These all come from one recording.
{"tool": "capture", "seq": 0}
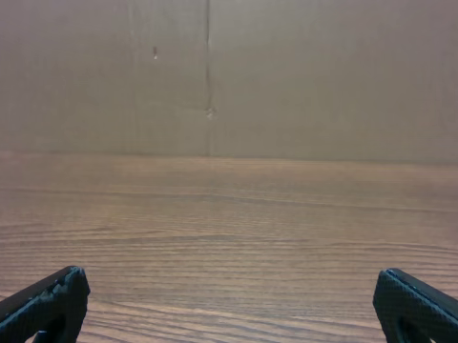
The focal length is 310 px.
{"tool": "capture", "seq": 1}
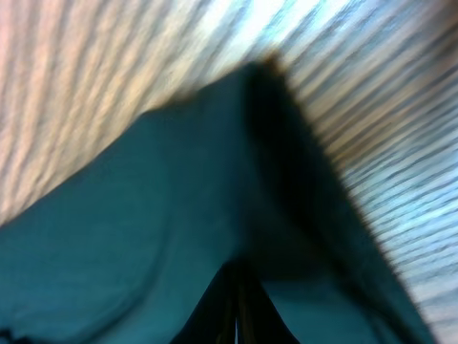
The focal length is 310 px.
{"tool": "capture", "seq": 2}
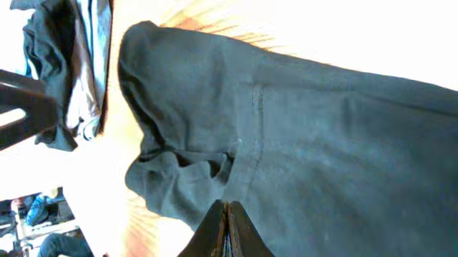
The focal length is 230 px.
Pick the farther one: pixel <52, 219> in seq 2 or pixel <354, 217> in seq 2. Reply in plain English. Pixel <52, 219> in seq 2, by depth.
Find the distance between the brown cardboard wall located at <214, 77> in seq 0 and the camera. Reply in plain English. I'd estimate 57.7 cm.
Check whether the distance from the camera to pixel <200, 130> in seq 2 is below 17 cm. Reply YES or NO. NO.
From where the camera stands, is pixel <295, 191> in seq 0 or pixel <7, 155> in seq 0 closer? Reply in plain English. Pixel <295, 191> in seq 0 is nearer the lens.
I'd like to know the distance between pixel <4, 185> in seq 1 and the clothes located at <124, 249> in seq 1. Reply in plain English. Close to 8.6 cm.
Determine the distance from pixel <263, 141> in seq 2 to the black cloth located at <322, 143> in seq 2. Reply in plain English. Close to 4.3 cm.
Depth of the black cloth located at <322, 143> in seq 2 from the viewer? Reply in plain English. Looks like 14.1 cm.
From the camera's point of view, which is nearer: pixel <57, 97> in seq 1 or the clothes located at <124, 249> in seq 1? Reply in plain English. Pixel <57, 97> in seq 1 is closest.
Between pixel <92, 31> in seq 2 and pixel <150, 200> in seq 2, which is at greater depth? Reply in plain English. Farther: pixel <92, 31> in seq 2
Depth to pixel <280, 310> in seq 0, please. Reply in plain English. Its depth is about 30.2 cm.
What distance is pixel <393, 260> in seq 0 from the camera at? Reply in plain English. Approximately 36.2 cm.
